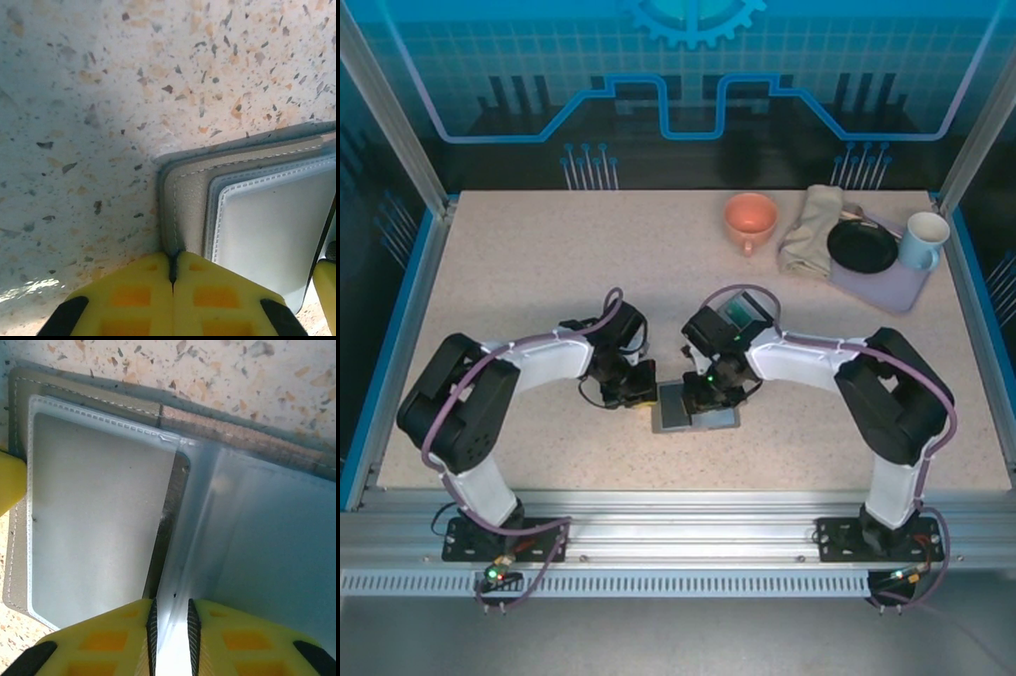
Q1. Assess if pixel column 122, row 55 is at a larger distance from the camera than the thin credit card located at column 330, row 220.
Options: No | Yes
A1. No

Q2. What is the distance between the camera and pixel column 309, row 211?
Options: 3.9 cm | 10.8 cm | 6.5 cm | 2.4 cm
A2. 10.8 cm

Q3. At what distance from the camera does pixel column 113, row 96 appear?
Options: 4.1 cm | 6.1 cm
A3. 6.1 cm

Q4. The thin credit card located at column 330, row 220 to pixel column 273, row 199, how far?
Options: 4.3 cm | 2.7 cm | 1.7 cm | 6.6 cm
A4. 4.3 cm

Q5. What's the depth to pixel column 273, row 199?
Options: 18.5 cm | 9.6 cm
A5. 9.6 cm

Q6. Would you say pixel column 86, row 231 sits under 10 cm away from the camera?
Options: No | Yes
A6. Yes

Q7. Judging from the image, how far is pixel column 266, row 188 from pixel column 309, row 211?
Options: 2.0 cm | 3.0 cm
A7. 3.0 cm

